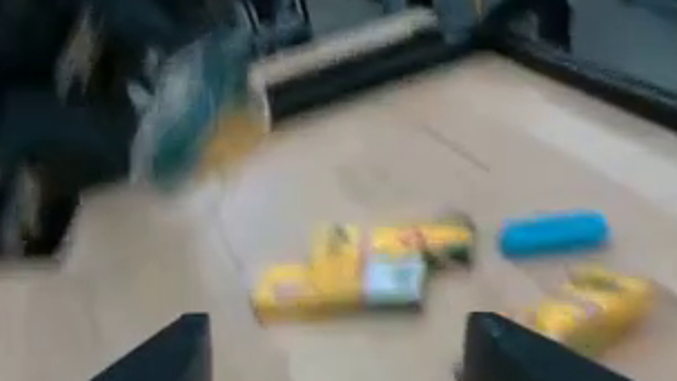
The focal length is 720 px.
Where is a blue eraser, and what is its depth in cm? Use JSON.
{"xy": [544, 235], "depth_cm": 40.1}
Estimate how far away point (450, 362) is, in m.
0.351
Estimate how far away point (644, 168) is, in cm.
45.0
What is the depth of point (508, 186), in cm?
47.1
